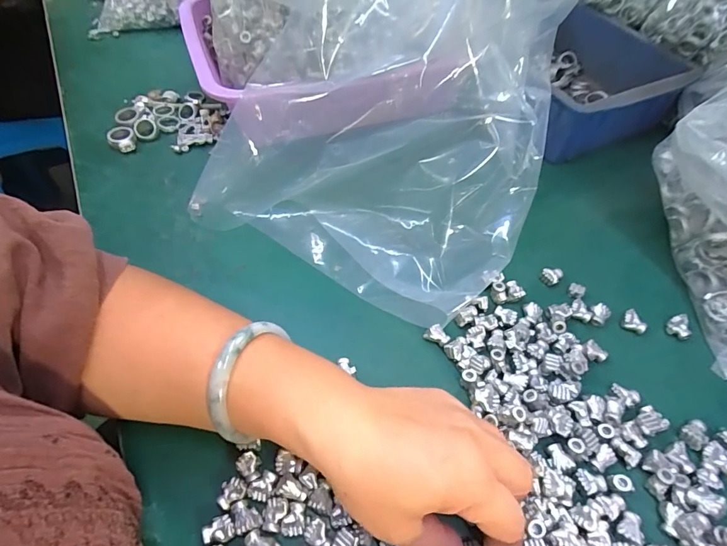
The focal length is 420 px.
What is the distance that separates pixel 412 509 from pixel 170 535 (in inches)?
5.68

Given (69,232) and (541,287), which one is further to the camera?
(541,287)

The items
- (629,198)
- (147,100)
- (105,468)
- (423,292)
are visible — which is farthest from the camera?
(147,100)

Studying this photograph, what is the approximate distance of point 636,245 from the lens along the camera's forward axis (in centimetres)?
38.3

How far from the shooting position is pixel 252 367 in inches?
8.79

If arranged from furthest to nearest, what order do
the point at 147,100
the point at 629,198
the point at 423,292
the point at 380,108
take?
the point at 147,100, the point at 629,198, the point at 423,292, the point at 380,108

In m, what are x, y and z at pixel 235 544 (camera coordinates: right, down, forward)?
(-0.070, 0.150, 0.231)

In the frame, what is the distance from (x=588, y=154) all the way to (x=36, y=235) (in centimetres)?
49.3

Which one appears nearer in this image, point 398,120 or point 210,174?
point 398,120

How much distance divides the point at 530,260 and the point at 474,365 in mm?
124

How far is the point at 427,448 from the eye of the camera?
0.199 metres

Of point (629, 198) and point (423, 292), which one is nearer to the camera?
point (423, 292)

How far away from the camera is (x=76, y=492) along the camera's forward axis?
0.546 feet

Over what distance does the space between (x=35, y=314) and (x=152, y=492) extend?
4.81 inches

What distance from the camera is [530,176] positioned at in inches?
14.06

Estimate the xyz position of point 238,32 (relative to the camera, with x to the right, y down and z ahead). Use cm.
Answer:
(-10.7, -20.6, 35.9)

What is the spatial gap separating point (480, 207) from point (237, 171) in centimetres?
21.5

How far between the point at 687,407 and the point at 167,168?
49.2 centimetres

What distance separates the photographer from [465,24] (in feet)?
1.121

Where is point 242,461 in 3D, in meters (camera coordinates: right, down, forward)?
(-0.073, 0.114, 0.254)

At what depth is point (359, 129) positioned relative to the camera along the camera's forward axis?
0.322 m

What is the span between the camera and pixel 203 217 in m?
0.385

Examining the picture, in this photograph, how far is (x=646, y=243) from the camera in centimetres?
38.3
